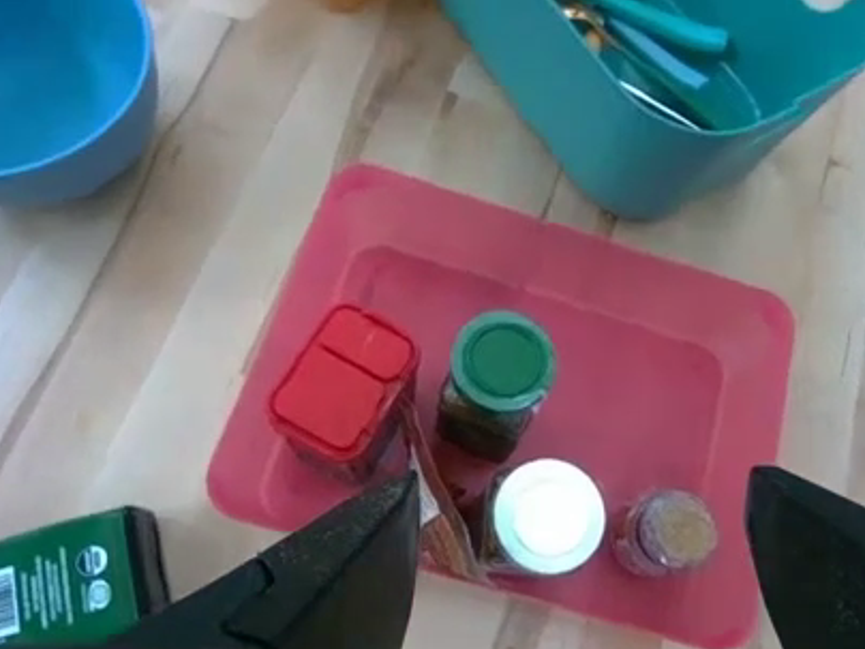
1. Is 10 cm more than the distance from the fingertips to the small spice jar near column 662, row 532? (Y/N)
N
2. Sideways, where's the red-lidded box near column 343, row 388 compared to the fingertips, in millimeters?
89 mm left
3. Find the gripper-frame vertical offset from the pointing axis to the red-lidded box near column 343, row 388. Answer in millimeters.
52 mm down
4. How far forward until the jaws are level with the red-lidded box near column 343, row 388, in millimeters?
183 mm
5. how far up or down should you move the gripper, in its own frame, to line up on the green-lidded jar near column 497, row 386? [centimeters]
4.6 cm down
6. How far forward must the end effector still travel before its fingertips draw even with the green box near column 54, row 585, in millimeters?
157 mm
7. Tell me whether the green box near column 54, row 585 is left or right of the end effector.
left
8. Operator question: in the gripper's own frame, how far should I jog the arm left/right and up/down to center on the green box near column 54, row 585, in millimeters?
219 mm left / 137 mm down
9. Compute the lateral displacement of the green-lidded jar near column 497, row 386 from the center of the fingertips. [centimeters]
2.1 cm left
